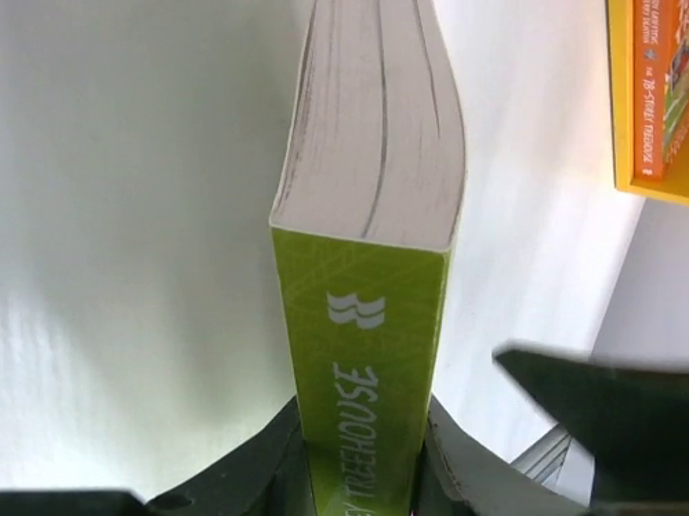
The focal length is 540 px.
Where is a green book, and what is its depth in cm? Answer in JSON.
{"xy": [363, 215], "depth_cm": 6.7}
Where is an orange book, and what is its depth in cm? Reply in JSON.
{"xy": [680, 32], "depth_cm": 36.3}
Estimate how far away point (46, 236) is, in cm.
14.2
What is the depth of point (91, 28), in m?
0.13
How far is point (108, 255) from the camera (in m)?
0.16
